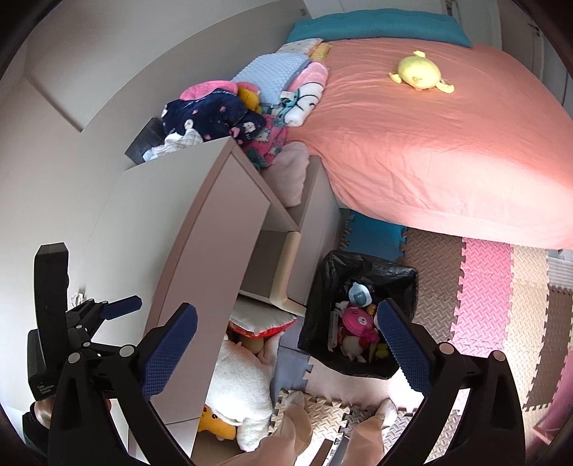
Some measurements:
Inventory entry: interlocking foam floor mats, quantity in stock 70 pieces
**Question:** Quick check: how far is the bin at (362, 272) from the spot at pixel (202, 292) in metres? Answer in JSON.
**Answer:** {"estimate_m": 0.557}

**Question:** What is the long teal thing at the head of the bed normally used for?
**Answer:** It looks like a pillow, which is normally used to rest your head on while lying down.

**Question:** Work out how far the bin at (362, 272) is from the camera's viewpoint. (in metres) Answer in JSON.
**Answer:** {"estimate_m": 0.713}

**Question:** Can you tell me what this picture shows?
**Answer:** It shows a bedroom seen from above a gripper, with a pinkish-orange bed, a cabinet piled with fabric, a black bag-lined container of toys and colourful foam mats on the floor.

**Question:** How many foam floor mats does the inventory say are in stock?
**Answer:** The inventory lists 70 pieces in stock.

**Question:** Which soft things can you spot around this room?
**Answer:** Pillow, bedding, plush toys, a pile of clothes or fabric, foam floor mats

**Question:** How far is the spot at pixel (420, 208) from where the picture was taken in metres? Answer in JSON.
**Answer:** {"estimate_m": 0.678}

